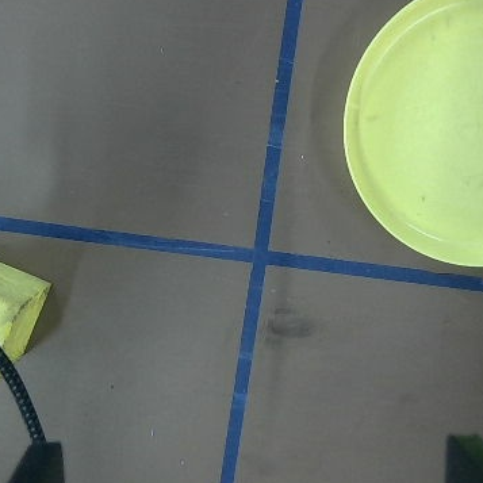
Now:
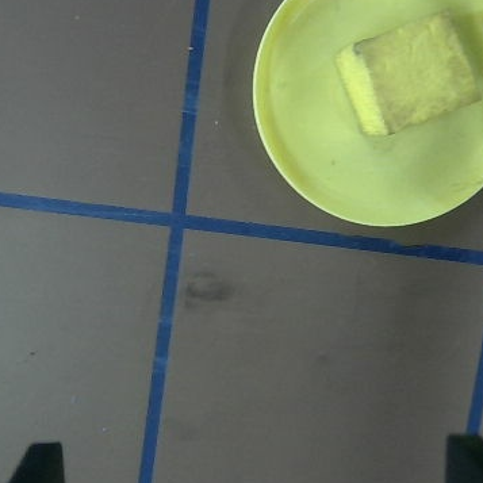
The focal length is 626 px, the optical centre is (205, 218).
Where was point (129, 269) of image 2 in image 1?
[210, 305]
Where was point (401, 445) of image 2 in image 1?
out of view
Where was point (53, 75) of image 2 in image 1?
[135, 109]
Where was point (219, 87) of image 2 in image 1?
[305, 121]
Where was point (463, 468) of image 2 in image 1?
on the gripper
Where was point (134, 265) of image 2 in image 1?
[215, 301]
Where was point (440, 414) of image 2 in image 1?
out of view
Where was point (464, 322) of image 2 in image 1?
out of view
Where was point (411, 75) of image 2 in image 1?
out of view
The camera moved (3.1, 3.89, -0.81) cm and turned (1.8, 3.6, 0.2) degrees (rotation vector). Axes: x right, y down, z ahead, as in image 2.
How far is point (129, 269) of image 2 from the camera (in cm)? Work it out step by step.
In image 1: (210, 305)
Lens distortion: small
Corrected for the turn = (210, 305) rotated by (-1.8, -3.6, -0.2) degrees = (171, 325)
Parallax in y = 325 - 269 = 56 px
Pixels from centre = 325 - 218 = 107 px
Depth = (focal length * move down - pixels from centre * move ahead) / parallax = (626 * 3.89 - 107 * (-0.81)) / 56 = (2435.14 - (-86.67)) / 56 = 2521.81 / 56 = 45.0 cm
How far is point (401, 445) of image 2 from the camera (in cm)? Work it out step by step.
In image 1: out of view, so can't triangulate
Depth ~ 47.1 cm
